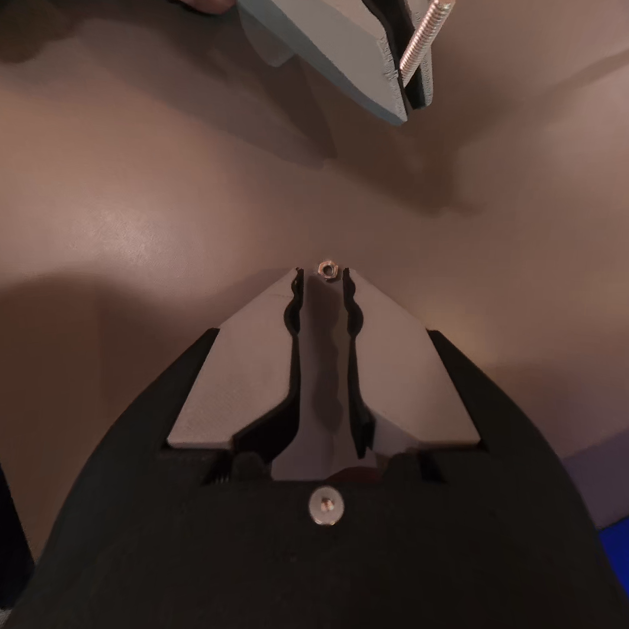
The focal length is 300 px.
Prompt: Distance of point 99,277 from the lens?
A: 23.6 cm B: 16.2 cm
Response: B

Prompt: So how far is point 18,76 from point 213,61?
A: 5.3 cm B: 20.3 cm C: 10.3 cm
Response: C

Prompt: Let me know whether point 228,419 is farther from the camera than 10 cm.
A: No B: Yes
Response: A

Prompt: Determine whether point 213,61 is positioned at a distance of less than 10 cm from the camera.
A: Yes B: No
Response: B

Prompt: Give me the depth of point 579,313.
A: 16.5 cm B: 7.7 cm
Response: A

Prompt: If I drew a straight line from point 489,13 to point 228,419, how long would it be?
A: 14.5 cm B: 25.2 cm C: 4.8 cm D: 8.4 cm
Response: B

